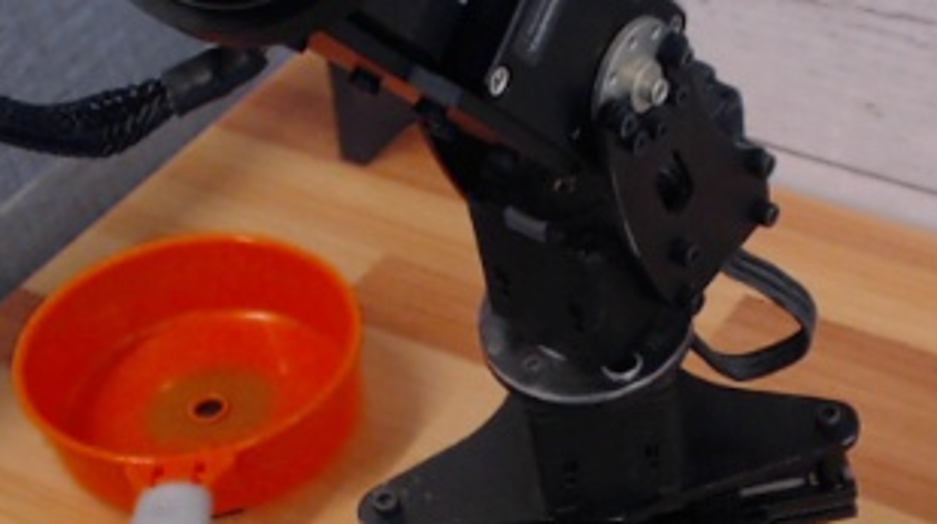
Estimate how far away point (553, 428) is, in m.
0.346
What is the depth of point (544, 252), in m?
0.312
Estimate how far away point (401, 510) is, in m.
0.371
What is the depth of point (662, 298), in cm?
32.0
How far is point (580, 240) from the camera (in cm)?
30.4
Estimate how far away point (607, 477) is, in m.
0.361
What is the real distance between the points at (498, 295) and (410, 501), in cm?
6.1
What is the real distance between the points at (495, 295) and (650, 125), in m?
0.059
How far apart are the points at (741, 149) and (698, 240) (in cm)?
1.7
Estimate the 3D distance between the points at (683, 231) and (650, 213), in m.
0.014
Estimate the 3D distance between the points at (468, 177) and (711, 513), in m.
0.096
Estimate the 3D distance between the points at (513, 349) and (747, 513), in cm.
7.2
